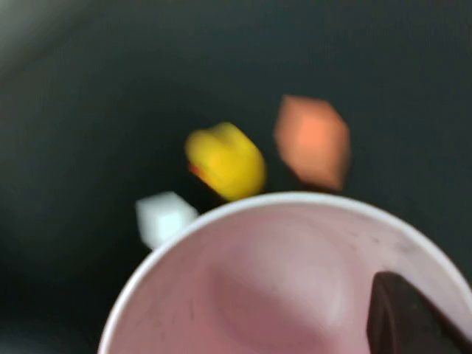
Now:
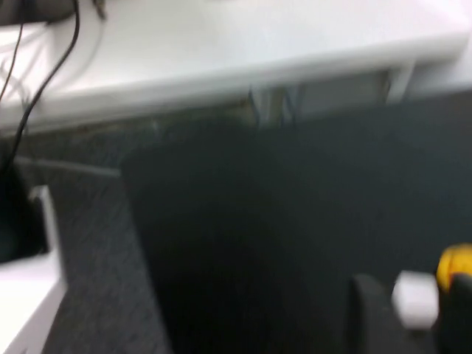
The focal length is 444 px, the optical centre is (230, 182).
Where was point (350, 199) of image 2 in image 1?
[106, 141]
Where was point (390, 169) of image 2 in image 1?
[153, 84]
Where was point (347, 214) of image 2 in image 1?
[102, 162]
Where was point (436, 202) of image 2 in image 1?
[202, 105]
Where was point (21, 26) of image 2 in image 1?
out of view
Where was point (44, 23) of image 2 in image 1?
out of view
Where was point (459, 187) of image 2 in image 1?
[229, 76]
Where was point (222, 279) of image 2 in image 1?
out of view
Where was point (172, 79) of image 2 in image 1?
out of view
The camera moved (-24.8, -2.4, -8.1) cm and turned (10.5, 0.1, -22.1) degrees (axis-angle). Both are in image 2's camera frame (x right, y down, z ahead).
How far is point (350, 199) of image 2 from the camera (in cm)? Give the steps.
Match in image 1: (106, 141)
Lens distortion: small
Without the rotation = (106, 141) rotated by (-10.5, -0.1, 22.1) degrees = (115, 177)
Shift in x = 115 - 350 = -235 px
Pixels from centre = 115 - 230 = -115 px
Depth = (focal length × move right - pixels from centre × move ahead) / shift = (444 × (-24.8) - (-115) × (-8.1)) / (-235) = (-11011.2 - 931.5) / (-235) = -11942.7 / (-235) = 50.8 cm
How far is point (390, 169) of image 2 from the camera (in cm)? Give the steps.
Match in image 1: (153, 84)
Lens distortion: small
Without the rotation = (153, 84) rotated by (-10.5, -0.1, 22.1) degrees = (180, 144)
Shift in x = 180 - 390 = -210 px
Pixels from centre = 180 - 230 = -50 px
Depth = (focal length × move right - pixels from centre × move ahead) / shift = (444 × (-24.8) - (-50) × (-8.1)) / (-210) = (-11011.2 - 405) / (-210) = -11416.2 / (-210) = 54.4 cm
